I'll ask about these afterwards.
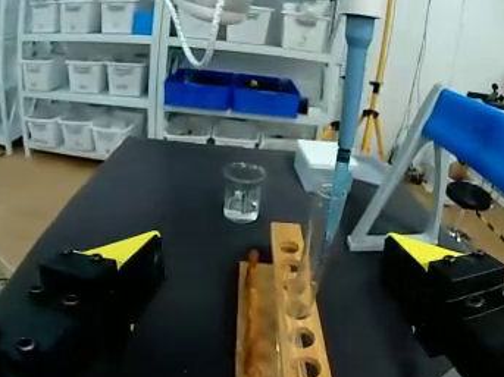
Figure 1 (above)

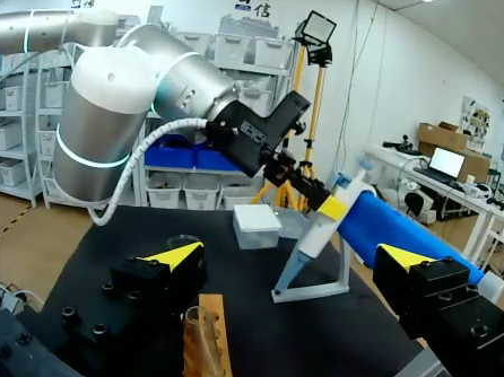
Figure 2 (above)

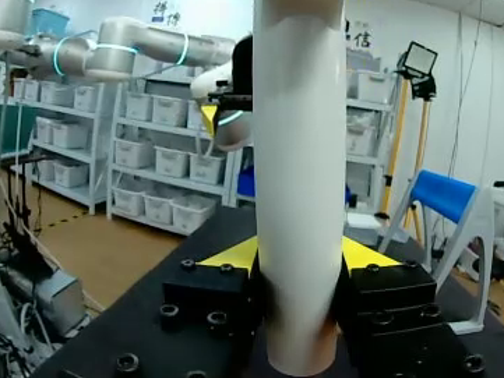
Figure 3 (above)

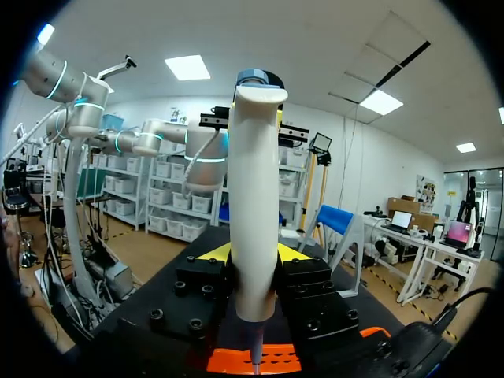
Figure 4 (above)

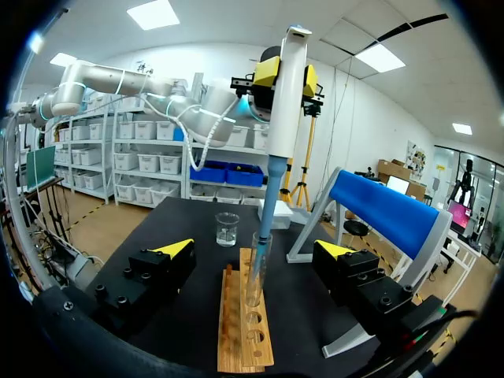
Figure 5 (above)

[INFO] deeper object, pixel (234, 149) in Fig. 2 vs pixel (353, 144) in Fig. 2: pixel (353, 144) in Fig. 2
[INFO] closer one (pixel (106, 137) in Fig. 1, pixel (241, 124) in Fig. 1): pixel (106, 137) in Fig. 1
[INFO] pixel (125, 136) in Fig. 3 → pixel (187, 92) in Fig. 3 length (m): 0.851
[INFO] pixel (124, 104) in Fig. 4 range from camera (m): 2.832
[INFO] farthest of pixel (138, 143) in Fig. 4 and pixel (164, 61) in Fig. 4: pixel (164, 61) in Fig. 4
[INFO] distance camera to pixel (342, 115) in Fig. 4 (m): 2.714
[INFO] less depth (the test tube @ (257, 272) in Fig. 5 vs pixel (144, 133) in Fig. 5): test tube @ (257, 272) in Fig. 5
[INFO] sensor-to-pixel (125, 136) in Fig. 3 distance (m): 2.914
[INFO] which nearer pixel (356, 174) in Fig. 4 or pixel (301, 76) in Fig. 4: pixel (301, 76) in Fig. 4
